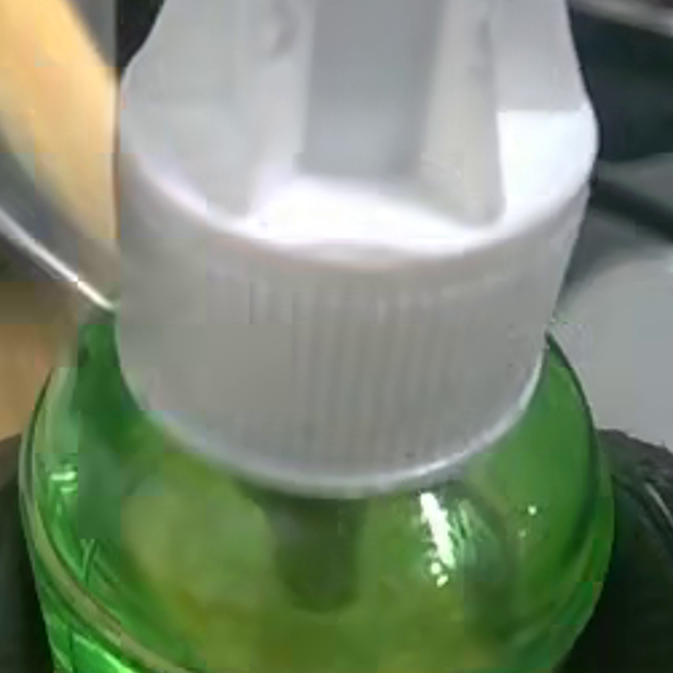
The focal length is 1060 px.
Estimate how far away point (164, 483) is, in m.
0.064
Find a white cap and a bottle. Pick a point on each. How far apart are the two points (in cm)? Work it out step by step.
White cap: pixel (357, 132), depth ≈ 5.5 cm
Bottle: pixel (317, 489), depth ≈ 5.9 cm
Gap in the image plane ≈ 1.9 cm
Depth gap = 5.9 - 5.5 = 0.4 cm
Total distance = sqrt(gap in the image plane^2 + depth gap^2) = sqrt(1.9^2 + 0.4^2) = 1.9 cm
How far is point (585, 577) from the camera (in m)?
0.071
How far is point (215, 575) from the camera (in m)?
0.064
